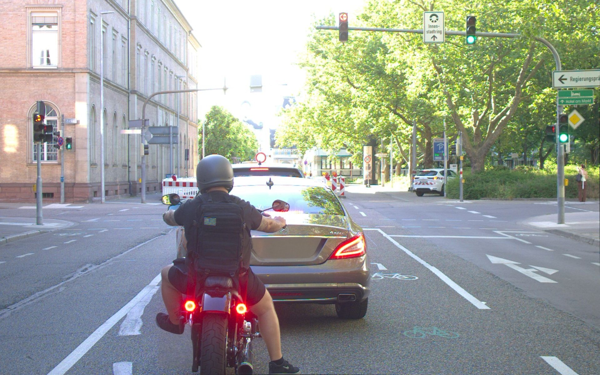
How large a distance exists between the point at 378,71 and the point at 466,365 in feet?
207

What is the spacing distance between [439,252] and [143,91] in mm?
42673

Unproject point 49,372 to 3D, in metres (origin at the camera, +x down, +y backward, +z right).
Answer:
(1.44, -8.18, -1.89)

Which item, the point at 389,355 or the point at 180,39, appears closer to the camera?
the point at 389,355

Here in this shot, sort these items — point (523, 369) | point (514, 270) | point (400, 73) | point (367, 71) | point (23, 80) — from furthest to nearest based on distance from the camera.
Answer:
point (367, 71) > point (400, 73) > point (23, 80) > point (514, 270) > point (523, 369)

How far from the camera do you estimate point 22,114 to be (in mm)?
48311

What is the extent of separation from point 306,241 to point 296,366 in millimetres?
1594

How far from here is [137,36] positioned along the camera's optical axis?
60.3 m

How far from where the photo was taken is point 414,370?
8.22m

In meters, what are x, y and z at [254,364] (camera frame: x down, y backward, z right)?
(1.26, -7.49, -0.31)

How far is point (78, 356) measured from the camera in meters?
8.77

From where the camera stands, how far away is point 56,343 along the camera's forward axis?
9587 mm

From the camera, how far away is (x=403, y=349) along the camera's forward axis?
9181mm

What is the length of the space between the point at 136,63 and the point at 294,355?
52.6m

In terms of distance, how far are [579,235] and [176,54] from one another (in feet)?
178

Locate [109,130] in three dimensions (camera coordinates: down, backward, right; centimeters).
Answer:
(-256, -5142, -907)

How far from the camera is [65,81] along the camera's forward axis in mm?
48361

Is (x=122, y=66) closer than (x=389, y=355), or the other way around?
(x=389, y=355)

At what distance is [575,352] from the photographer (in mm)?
9065

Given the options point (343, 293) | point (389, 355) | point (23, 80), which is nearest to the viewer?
point (389, 355)

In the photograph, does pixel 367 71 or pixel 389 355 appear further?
pixel 367 71

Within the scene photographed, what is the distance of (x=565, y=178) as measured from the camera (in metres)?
52.2

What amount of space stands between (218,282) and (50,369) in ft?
6.44
